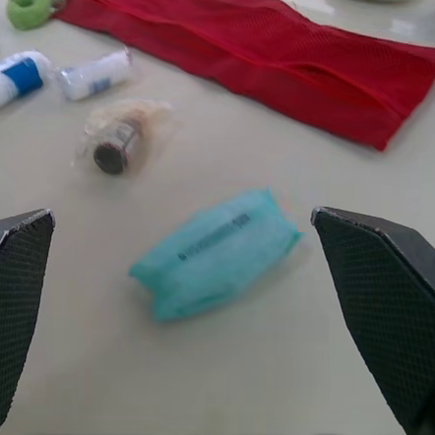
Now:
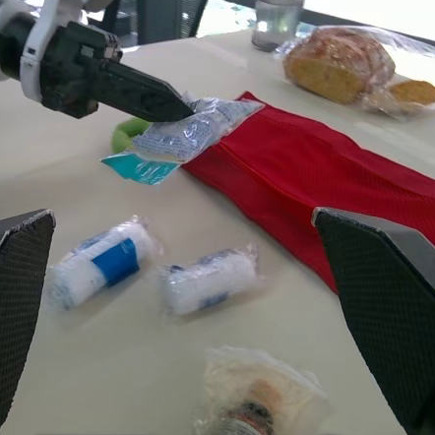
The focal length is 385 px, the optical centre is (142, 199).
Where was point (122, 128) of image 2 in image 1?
[14, 0]
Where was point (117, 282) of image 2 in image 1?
[27, 94]
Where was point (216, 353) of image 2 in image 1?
[104, 114]
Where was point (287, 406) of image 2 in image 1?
[152, 123]
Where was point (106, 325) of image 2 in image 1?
[22, 115]
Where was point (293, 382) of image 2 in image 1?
[158, 115]
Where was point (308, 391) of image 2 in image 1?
[168, 118]
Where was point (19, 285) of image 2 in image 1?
on the gripper
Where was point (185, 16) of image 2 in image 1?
out of view
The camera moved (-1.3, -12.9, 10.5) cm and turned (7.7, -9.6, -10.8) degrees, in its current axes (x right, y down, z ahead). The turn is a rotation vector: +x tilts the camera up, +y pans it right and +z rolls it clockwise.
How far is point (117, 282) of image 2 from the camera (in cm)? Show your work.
In image 1: (27, 94)
Lens distortion: small
Corrected for the turn = (27, 94) rotated by (-7.7, 9.6, 10.8) degrees = (112, 138)
Shift in y = 138 - 282 = -144 px
Pixels from centre = 138 - 199 = -61 px
Depth = (focal length * move down - pixels from centre * move ahead) / shift = (385 * (-12.9) - (-61) * 10.5) / (-144) = (-4966.5 - (-640.5)) / (-144) = -4326 / (-144) = 30.0 cm
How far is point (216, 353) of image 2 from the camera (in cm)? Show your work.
In image 1: (104, 114)
Lens distortion: small
Corrected for the turn = (104, 114) rotated by (-7.7, 9.6, 10.8) degrees = (180, 167)
Shift in y = 167 - 353 = -186 px
Pixels from centre = 167 - 199 = -32 px
Depth = (focal length * move down - pixels from centre * move ahead) / shift = (385 * (-12.9) - (-32) * 10.5) / (-186) = (-4966.5 - (-336)) / (-186) = -4630.5 / (-186) = 24.9 cm
